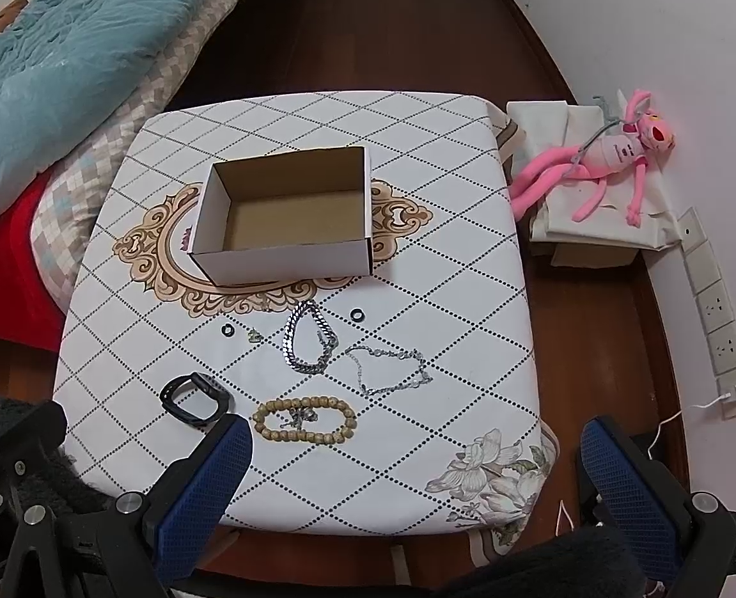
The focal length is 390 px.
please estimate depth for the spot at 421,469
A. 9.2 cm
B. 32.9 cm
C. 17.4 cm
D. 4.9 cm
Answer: B
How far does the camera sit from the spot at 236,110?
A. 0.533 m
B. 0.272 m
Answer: A
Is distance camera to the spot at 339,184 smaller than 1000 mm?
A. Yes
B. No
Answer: A
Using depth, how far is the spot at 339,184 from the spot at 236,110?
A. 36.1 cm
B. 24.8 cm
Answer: B
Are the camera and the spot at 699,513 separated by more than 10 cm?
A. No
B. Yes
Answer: A
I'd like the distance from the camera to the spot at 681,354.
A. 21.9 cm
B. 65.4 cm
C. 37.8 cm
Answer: B
